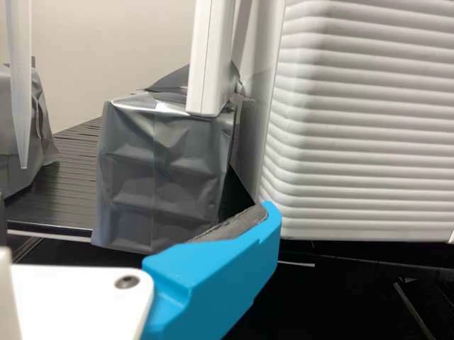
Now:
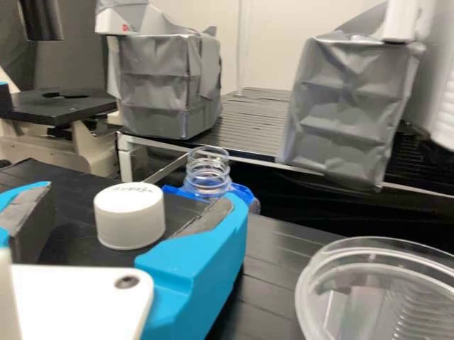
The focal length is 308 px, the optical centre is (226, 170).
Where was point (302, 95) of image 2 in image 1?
[110, 169]
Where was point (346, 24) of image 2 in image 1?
[167, 78]
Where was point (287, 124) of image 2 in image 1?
[98, 200]
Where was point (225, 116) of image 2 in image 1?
[63, 161]
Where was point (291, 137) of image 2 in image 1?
[106, 216]
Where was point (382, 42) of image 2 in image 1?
[189, 114]
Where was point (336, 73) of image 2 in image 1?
[144, 144]
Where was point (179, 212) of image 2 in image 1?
out of view
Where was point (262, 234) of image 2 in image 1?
out of view
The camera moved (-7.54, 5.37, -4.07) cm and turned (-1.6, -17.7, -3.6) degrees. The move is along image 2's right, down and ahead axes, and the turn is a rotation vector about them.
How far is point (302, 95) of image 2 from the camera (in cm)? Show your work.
In image 1: (110, 169)
Lens distortion: small
With the camera's turn undone = (110, 169) rotated by (1.6, 17.7, 3.6) degrees = (211, 157)
Parallax in x = 211 - 302 = -91 px
Pixels from centre = 211 - 226 = -15 px
Depth = (focal length × move right - pixels from centre × move ahead) / parallax = (308 × (-7.54) - (-15) × (-4.07)) / (-91) = (-2322.32 - 61.05) / (-91) = -2383.37 / (-91) = 26.2 cm
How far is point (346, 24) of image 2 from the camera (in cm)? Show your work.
In image 1: (167, 78)
Lens distortion: small
With the camera's turn undone = (167, 78) rotated by (1.6, 17.7, 3.6) degrees = (269, 69)
Parallax in x = 269 - 346 = -77 px
Pixels from centre = 269 - 226 = 43 px
Depth = (focal length × move right - pixels from centre × move ahead) / parallax = (308 × (-7.54) - 43 × (-4.07)) / (-77) = (-2322.32 - (-175.01)) / (-77) = -2147.31 / (-77) = 27.9 cm
